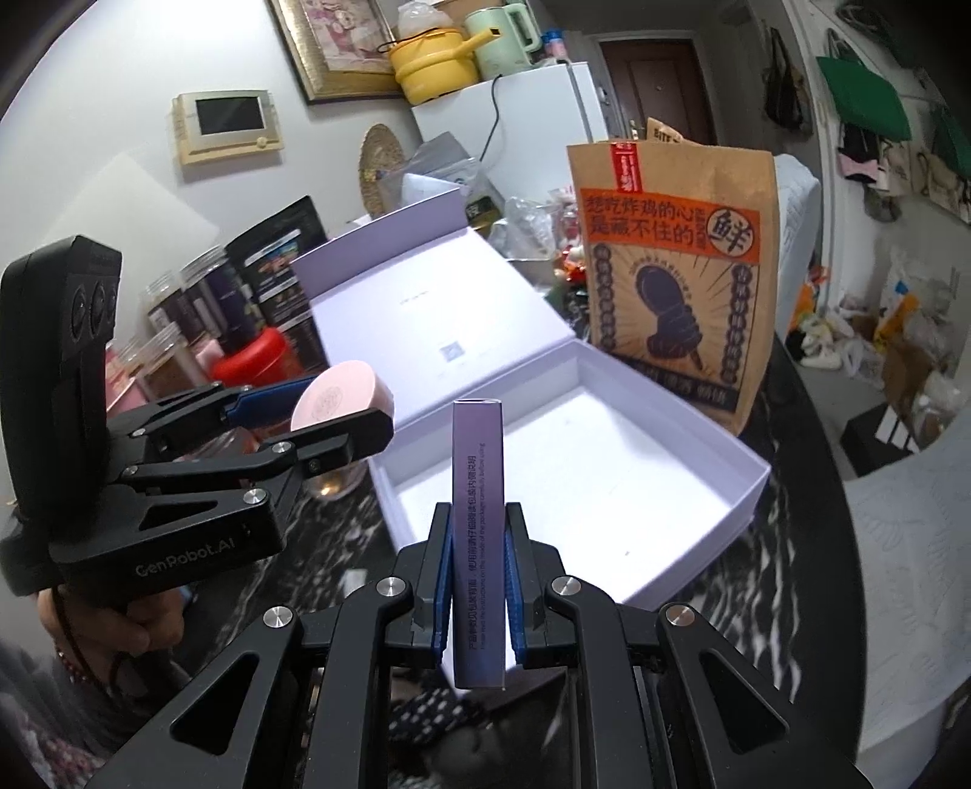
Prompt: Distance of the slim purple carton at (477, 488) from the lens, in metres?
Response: 0.101 metres

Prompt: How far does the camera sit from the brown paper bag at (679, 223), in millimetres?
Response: 202 millimetres

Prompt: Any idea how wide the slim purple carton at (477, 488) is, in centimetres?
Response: 1.4 centimetres

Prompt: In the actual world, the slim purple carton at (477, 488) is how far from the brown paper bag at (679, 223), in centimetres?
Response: 22.6 centimetres

